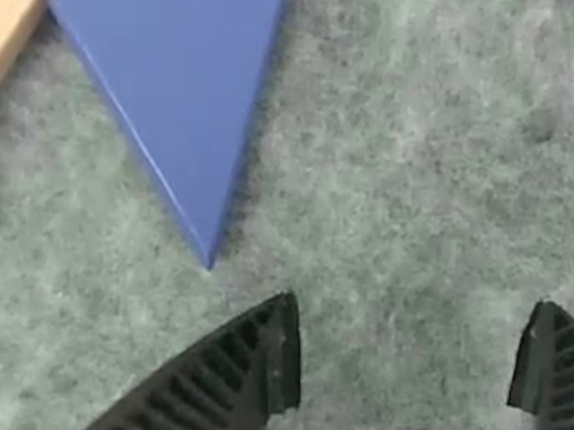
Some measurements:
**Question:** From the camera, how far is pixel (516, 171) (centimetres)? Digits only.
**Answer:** 13.5

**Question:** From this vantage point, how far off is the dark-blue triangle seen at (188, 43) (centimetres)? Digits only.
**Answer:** 11.5

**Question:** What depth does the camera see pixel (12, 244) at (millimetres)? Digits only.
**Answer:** 122

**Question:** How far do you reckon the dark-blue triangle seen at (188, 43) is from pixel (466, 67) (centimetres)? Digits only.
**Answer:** 5.1

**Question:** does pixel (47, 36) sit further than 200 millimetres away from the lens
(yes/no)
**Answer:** no

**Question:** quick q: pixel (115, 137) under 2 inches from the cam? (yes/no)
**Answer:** no

